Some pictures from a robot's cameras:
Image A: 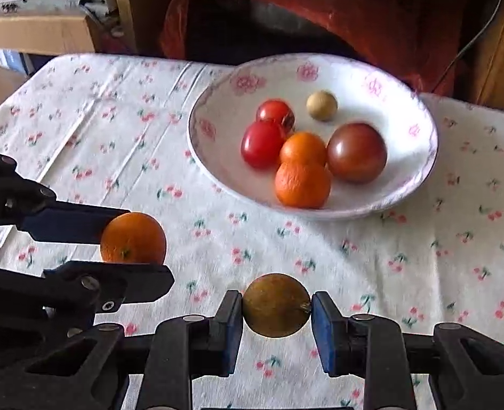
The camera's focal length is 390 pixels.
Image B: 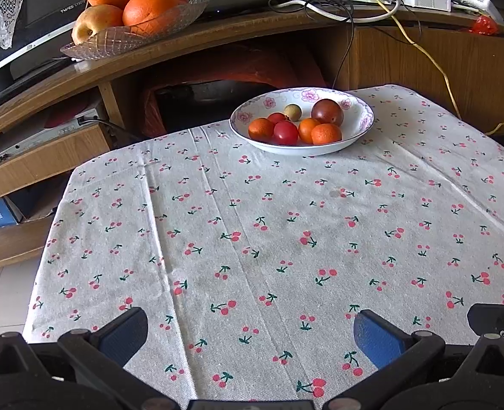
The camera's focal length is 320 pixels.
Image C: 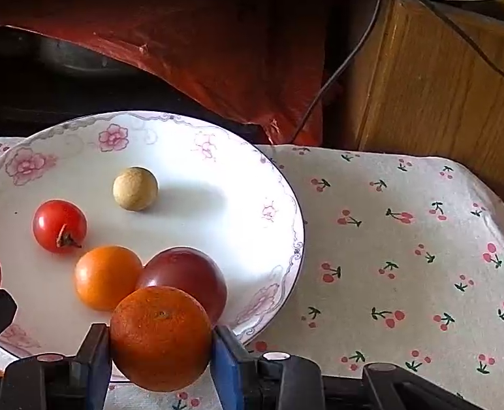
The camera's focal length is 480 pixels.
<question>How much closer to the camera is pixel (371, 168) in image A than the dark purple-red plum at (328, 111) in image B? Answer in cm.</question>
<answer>13.0 centimetres</answer>
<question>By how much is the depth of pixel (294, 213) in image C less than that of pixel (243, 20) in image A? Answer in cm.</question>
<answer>20.6 centimetres</answer>
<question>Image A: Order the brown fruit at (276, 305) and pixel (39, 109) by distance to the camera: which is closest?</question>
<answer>the brown fruit at (276, 305)</answer>
